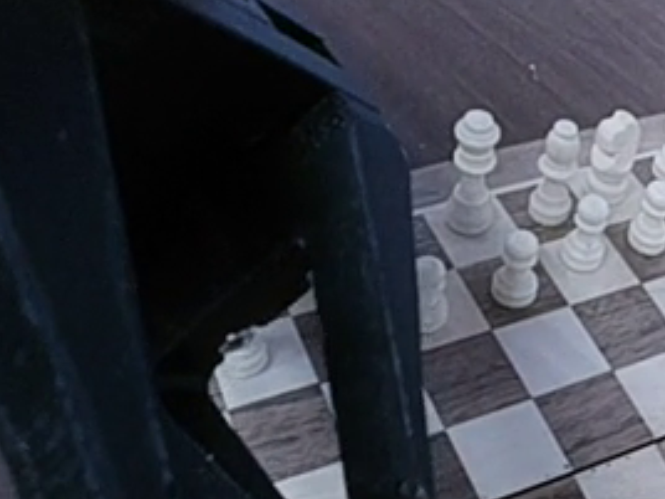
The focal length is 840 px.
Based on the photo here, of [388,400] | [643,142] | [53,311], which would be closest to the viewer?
[53,311]

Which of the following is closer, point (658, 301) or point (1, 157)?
point (1, 157)

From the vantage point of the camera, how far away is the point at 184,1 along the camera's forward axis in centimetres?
9.5

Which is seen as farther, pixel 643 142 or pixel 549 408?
pixel 643 142

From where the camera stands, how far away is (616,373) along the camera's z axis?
26.5cm

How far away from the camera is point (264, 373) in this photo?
0.886 feet

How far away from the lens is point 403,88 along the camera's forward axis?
0.415 meters

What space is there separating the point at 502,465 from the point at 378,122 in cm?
15.1

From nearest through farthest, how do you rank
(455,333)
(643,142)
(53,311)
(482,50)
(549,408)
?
(53,311) < (549,408) < (455,333) < (643,142) < (482,50)

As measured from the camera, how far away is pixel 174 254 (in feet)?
0.418

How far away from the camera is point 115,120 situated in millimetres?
103

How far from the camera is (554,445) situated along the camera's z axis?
247 mm

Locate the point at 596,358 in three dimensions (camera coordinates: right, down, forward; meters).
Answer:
(0.088, 0.035, 0.269)

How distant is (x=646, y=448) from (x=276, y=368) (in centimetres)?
12.1

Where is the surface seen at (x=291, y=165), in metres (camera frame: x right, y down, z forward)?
(-0.006, -0.012, 0.119)

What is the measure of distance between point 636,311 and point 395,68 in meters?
0.198

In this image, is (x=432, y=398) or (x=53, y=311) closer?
(x=53, y=311)

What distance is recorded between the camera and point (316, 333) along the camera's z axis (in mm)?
281

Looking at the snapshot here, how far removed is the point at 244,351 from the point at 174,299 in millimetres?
147

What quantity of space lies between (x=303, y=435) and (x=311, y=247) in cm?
15.0

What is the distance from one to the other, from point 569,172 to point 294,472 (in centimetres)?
14.5

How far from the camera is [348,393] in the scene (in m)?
0.108

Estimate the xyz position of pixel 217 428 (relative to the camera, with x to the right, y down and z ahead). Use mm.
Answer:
(-18, 28, 130)
